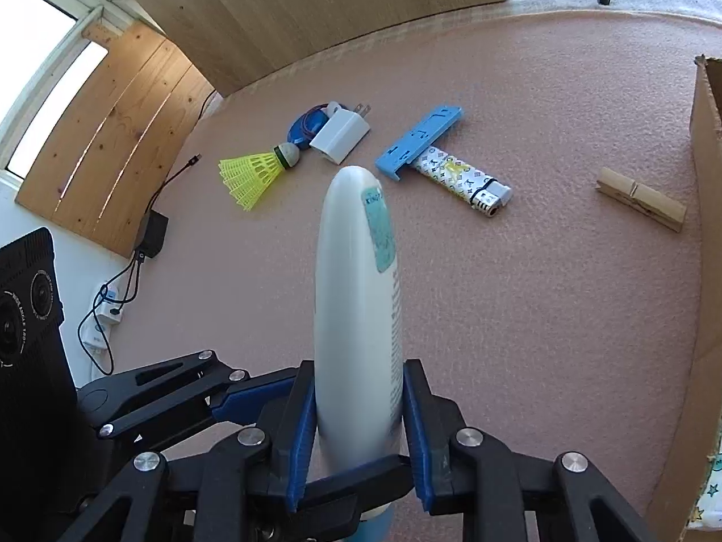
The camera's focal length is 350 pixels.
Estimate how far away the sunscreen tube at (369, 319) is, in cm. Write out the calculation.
Actual size ~ 2.3 cm
Edges: (314, 319), (400, 319)
Size in pixels = 400 - 314 = 86 px
Distance from the camera = focal length * actual size / size in pixels = 350 * 2.3 / 86 = 9.4 cm
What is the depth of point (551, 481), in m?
0.064
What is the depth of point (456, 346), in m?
0.192
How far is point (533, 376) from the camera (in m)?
0.161
